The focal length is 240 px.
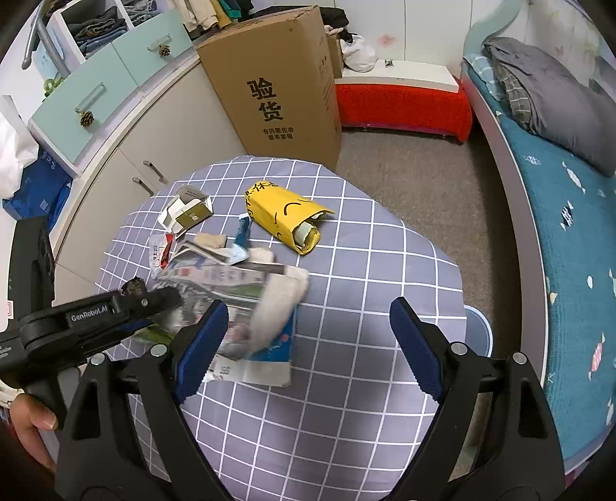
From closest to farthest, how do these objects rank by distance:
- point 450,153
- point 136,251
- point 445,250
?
point 136,251 < point 445,250 < point 450,153

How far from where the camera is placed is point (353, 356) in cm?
20.3

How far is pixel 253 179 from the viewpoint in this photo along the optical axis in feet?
1.102

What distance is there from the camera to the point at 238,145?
1.120 metres

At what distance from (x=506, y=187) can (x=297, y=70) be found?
3.020 ft

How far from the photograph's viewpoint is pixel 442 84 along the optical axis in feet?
2.941

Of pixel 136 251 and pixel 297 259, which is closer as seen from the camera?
pixel 297 259

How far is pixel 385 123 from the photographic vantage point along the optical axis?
1.189 m

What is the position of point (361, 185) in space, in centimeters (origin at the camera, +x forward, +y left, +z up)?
(116.1, -26.2, 25.9)

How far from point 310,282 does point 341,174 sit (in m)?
1.057

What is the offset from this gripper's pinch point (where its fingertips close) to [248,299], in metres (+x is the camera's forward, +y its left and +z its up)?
(0.062, 0.052, -0.016)

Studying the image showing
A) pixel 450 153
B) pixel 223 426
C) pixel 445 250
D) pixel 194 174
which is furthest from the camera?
pixel 450 153

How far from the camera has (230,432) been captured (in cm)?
18.0

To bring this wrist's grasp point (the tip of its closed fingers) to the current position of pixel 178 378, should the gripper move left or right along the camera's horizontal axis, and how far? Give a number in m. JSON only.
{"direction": "left", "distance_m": 0.043}

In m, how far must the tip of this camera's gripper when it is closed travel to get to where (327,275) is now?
0.119

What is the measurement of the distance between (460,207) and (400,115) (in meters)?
0.585

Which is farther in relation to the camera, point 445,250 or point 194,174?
point 445,250

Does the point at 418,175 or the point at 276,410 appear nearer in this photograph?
the point at 276,410

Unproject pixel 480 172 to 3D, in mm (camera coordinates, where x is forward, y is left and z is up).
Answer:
(1052, -967, 366)

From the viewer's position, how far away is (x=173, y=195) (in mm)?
365

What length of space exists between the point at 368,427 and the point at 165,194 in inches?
18.13

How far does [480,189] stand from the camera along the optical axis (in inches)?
39.68

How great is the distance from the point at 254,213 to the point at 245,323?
13.1cm

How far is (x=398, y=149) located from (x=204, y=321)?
1.375 meters

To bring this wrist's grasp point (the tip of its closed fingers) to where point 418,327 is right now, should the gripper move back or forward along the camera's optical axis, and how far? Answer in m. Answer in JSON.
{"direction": "back", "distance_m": 0.046}

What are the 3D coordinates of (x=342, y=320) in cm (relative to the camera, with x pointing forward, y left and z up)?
(22.2, -3.2, -8.1)

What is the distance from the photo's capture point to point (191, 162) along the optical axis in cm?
82.7
